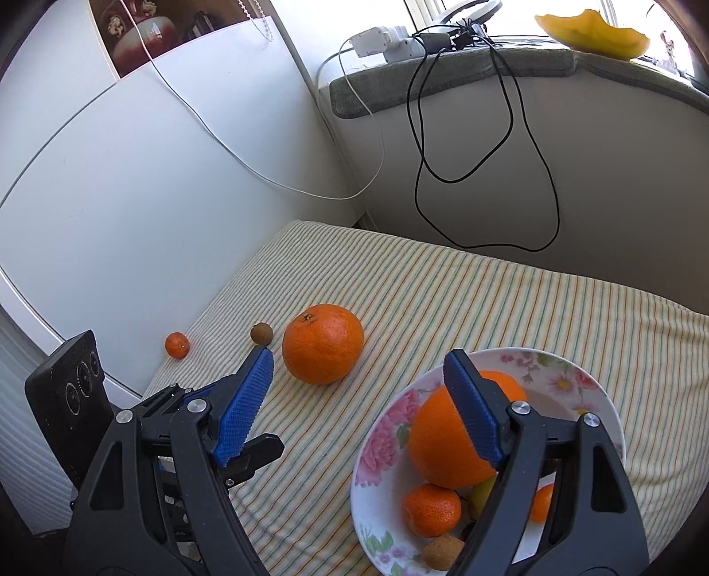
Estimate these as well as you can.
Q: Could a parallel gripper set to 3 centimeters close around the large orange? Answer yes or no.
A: no
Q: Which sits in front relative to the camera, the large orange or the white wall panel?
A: large orange
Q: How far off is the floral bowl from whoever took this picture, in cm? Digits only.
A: 12.5
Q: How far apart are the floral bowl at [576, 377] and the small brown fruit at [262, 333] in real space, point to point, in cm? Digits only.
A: 29.3
